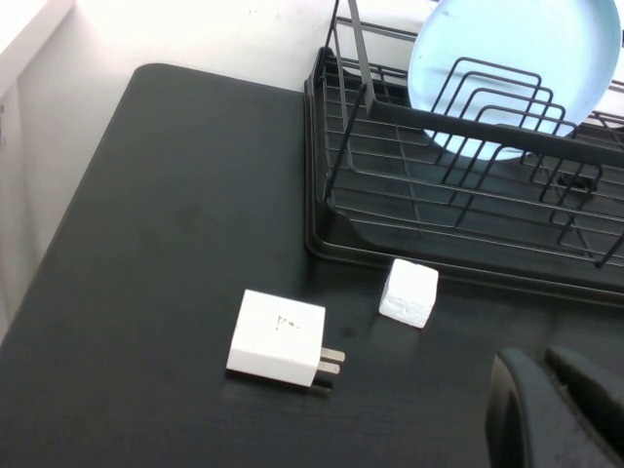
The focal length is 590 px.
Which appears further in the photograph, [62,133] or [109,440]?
[62,133]

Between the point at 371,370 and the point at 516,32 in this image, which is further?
the point at 516,32

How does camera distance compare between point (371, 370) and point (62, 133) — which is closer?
point (371, 370)

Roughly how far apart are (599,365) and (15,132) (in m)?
0.72

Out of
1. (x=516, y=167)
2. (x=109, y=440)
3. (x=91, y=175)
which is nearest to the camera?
(x=109, y=440)

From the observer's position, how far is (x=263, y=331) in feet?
1.23

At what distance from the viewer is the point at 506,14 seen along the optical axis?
1.995 feet

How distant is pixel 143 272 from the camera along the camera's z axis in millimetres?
432

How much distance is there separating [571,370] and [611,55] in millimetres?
607

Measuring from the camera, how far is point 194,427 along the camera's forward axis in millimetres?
345

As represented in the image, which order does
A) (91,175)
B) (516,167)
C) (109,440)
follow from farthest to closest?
1. (516,167)
2. (91,175)
3. (109,440)

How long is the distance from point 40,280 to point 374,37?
51.4 centimetres

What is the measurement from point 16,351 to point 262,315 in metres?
0.15

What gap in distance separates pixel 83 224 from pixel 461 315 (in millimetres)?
304

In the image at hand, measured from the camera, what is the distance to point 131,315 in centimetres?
39.9

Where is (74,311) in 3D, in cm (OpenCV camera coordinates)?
(-15.4, 4.6, 39.1)

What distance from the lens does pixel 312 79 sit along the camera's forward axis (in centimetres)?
70.6

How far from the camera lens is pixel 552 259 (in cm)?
52.9

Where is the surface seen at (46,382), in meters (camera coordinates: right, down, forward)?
(-0.153, 0.082, 0.347)

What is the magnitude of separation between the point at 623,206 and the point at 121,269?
1.711 ft

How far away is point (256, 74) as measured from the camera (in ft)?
2.48

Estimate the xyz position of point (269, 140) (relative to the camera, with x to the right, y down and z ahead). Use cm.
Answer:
(-4.1, -10.6, 61.6)

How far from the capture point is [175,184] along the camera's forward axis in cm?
52.3
